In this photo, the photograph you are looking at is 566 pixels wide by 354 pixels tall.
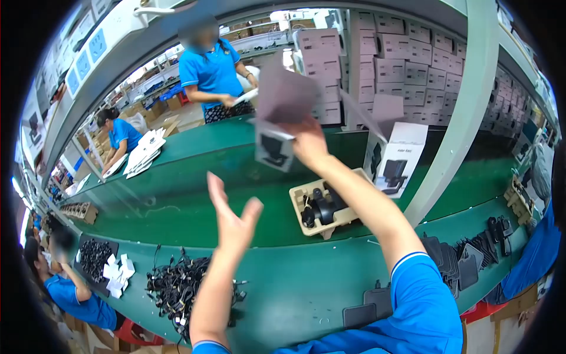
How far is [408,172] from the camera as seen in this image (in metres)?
0.450

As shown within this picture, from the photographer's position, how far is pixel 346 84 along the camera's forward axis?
660 millimetres

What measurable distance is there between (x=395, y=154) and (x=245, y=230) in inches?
15.60

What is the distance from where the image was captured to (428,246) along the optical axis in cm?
38.8

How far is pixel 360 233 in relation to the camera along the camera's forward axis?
0.501 m

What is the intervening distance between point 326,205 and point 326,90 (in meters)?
0.531

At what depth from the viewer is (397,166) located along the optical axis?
0.437 metres

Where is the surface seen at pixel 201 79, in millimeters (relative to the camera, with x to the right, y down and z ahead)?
(-561, -662, 891)

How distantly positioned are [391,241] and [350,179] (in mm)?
140

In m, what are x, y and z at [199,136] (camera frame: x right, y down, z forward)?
(-0.637, -0.338, 1.108)

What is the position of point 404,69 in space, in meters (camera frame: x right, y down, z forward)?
(0.503, -0.515, 0.561)

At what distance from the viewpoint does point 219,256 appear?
11.45 inches

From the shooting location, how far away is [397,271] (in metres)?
0.220

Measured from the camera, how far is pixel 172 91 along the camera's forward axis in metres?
3.226

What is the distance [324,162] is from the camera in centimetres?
35.3
